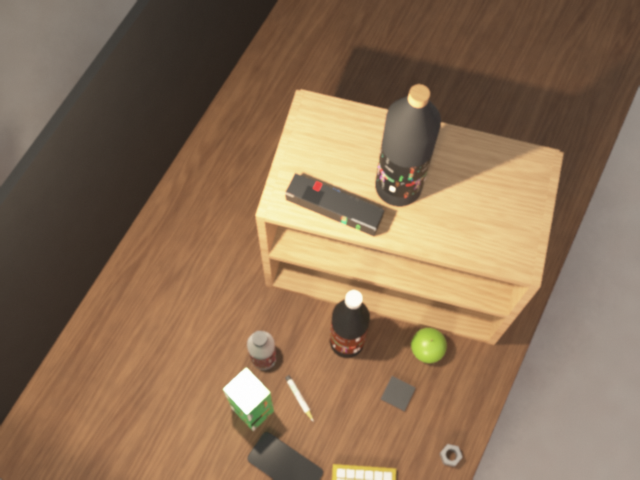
Input: What depth does the camera see the bottle at (349, 326) at? (Unit: metres) Answer in JSON.
Output: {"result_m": 1.60}
Input: Along the viewing direction, how far away is the phone at (282, 460)? (Unit: metres) Answer in JSON.
Output: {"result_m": 1.70}
Input: what depth is the nut at (455, 451) at
(Unit: metres) Answer in JSON.
Output: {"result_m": 1.70}
Input: The surface at (383, 180) and the tile at (398, 393): which one is nearer to the camera? Answer in JSON.
Output: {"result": "surface at (383, 180)"}
Input: how far away is the surface at (437, 349) from the camera in this shot
(Unit: metres) Answer in JSON.
Output: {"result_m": 1.73}
